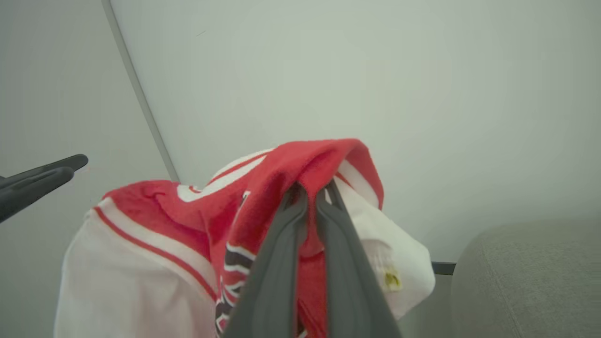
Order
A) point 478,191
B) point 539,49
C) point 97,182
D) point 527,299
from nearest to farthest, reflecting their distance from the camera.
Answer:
point 527,299
point 539,49
point 478,191
point 97,182

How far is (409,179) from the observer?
66.6 centimetres

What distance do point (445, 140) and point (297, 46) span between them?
459 mm

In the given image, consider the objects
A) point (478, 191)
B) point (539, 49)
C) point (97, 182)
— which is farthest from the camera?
point (97, 182)

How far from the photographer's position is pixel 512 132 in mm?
536

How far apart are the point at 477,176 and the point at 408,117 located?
0.238 metres

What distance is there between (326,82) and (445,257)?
25.28 inches

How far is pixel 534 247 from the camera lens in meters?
0.335

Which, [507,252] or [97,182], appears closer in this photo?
[507,252]

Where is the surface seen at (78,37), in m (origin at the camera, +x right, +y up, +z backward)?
(-0.720, 0.465, -0.707)

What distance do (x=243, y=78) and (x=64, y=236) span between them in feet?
2.286

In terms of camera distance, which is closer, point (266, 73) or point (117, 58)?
point (266, 73)

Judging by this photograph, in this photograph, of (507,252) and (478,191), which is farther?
(478,191)

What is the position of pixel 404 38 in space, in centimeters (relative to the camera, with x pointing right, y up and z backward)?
(23.4, 33.5, -53.7)

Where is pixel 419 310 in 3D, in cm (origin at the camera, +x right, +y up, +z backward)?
(33.9, -36.9, -66.8)

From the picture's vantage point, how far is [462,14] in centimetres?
48.1

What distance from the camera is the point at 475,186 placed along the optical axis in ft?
2.010

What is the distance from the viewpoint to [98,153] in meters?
0.742

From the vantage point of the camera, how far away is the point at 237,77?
72.9 cm

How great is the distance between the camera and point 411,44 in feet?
1.762

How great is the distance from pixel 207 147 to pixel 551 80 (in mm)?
976

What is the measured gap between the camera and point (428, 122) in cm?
59.1

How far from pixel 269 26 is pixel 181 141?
1.789 ft
